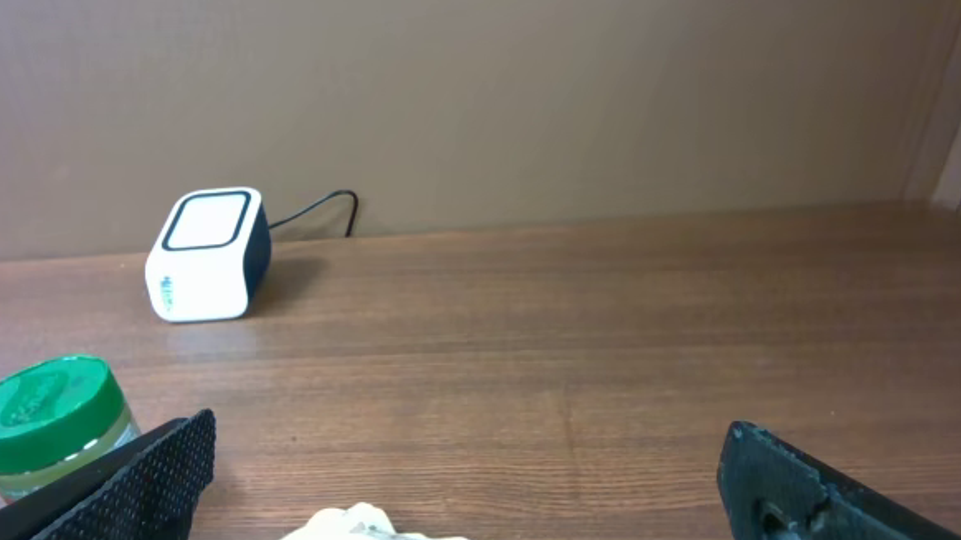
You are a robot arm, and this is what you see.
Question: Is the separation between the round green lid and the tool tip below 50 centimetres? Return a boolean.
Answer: True

